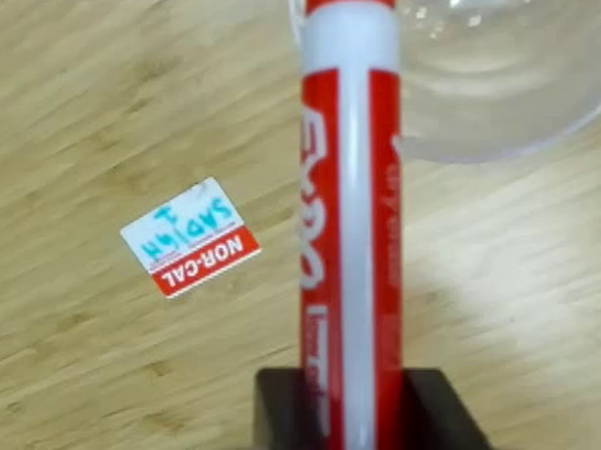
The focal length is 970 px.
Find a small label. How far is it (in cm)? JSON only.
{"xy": [191, 244], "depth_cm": 41.2}
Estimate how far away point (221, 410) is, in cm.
45.2
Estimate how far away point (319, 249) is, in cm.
16.1
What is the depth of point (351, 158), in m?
0.16
